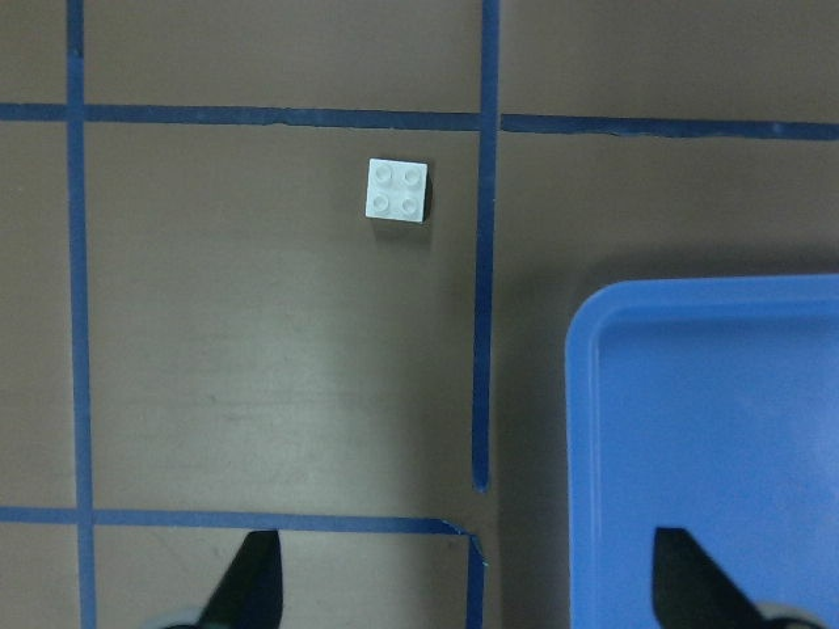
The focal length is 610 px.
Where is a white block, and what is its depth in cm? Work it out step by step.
Position in the image: (395, 182)
Endpoints: (394, 219), (399, 161)
Span in the image = sqrt((399 - 394)^2 + (219 - 161)^2) = 58 px
Real span ≈ 3.2 cm
Depth = focal length * real span / span in the image = 610 * 3.2 / 58 = 33.7 cm
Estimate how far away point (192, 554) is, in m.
0.38
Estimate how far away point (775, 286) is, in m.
0.33
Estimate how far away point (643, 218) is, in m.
0.36
